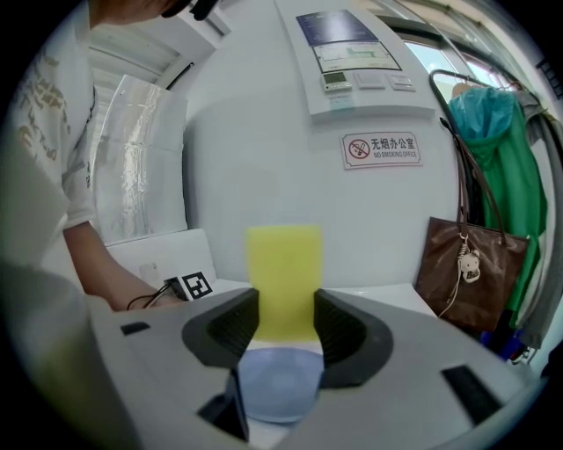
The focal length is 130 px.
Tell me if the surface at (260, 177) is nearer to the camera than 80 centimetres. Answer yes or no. Yes.
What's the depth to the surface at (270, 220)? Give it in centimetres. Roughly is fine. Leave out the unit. 45
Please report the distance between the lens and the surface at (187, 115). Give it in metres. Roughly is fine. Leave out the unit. 0.56
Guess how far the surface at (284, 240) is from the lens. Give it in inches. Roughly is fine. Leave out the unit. 4
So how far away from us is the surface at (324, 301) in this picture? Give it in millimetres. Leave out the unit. 89
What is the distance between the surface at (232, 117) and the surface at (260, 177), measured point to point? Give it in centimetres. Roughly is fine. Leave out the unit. 33
